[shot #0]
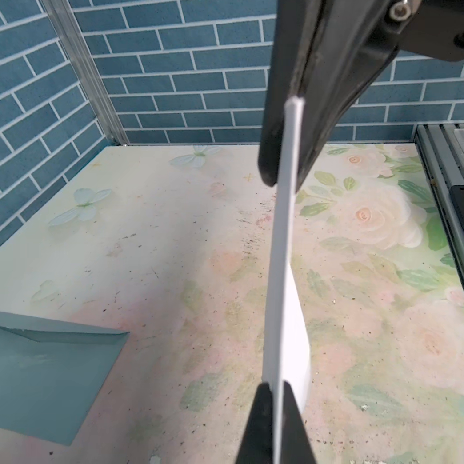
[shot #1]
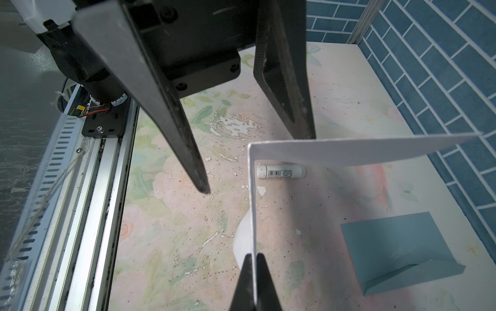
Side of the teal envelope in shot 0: left.
